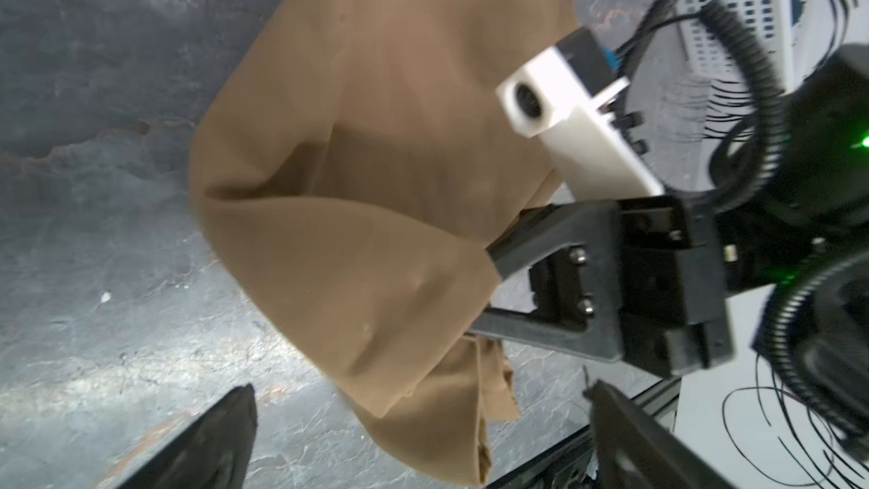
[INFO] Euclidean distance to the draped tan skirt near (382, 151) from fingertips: 12.0cm
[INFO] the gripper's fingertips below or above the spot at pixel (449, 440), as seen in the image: above
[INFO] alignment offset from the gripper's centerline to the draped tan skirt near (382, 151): 2.0cm to the left; 2.2cm up
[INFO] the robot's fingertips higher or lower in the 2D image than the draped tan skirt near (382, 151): lower
